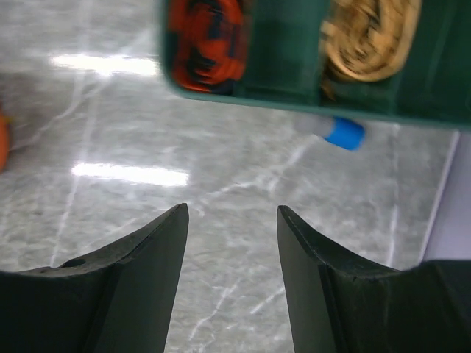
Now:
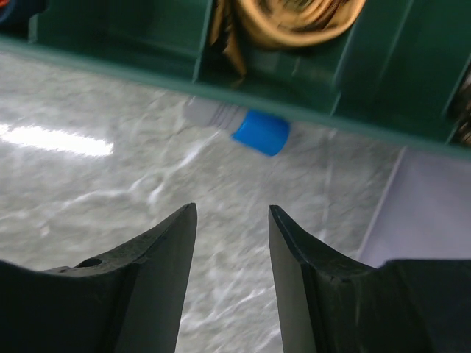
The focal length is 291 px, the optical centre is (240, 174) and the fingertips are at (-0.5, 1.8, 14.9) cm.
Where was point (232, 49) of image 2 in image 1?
[325, 86]
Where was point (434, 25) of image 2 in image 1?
[458, 56]
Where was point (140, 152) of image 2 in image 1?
[264, 156]
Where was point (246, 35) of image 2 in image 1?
[335, 78]
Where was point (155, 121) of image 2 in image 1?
[274, 135]
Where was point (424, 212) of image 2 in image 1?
out of view
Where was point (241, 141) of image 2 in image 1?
[330, 142]
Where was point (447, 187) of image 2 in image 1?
out of view
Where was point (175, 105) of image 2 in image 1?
[286, 124]
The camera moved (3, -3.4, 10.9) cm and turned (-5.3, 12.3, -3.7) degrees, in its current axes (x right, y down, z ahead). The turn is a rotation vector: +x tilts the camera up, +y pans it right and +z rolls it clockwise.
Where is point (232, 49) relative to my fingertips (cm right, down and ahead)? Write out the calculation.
Same point in image 1: (325, 86)
Lens distortion: small
Without the rotation = (325, 86) rotated by (5.3, -12.3, 3.7) degrees = (268, 64)
Parallax in x = 268 - 232 = 36 px
Pixels from centre = 268 - 240 = 28 px
Depth = (focal length * move right - pixels from centre * move ahead) / parallax = (291 * 3 - 28 * 10.9) / 36 = (873 - 305.2) / 36 = 567.8 / 36 = 15.8 cm
Right of the camera = (x - centre x) * depth / focal length = (232 - 240) * 15.8 / 291 = -0.4 cm
Down from the camera = (y - centre y) * depth / focal length = (49 - 174) * 15.8 / 291 = -6.8 cm
Offset = (right, down, depth) - fingertips = (-0.4, -6.8, 15.8) - (-0.5, 1.8, 14.9) = (0.1, -8.6, 0.9) cm
Between the fingers? no
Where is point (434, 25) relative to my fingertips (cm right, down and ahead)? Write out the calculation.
Same point in image 1: (458, 56)
Lens distortion: small
Without the rotation = (458, 56) rotated by (5.3, -12.3, 3.7) degrees = (386, 52)
Parallax in x = 386 - 434 = -48 px
Pixels from centre = 386 - 240 = 146 px
Depth = (focal length * move right - pixels from centre * move ahead) / parallax = (291 * 3 - 146 * 10.9) / (-48) = (873 - 1591.4) / (-48) = -718.4 / (-48) = 15.0 cm
Right of the camera ≈ 10.2 cm
Down from the camera ≈ -7.9 cm
Offset = (right, down, depth) - fingertips = (10.2, -7.9, 15.0) - (-0.5, 1.8, 14.9) = (10.7, -9.7, 0.1) cm
Between the fingers? no
